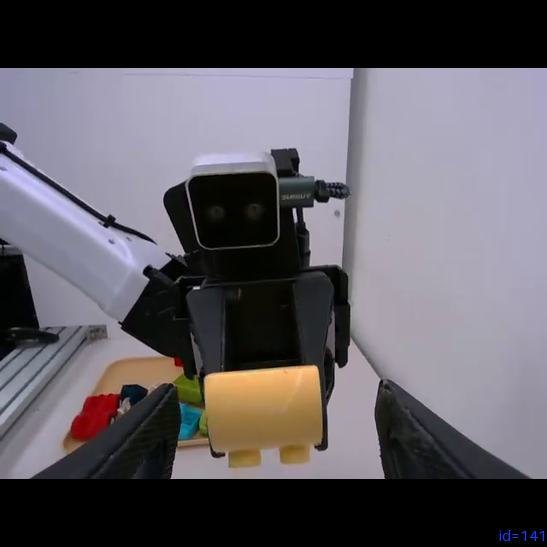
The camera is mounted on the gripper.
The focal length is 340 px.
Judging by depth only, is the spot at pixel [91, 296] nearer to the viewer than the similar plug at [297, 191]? no
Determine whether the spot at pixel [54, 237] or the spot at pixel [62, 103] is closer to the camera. spot at pixel [54, 237]
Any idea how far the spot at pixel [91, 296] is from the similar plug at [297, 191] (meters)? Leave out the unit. 0.195
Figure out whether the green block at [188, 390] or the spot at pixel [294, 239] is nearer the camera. spot at pixel [294, 239]
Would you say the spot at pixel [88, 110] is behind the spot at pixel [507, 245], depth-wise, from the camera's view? yes
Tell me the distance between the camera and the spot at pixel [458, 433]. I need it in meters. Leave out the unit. 0.064
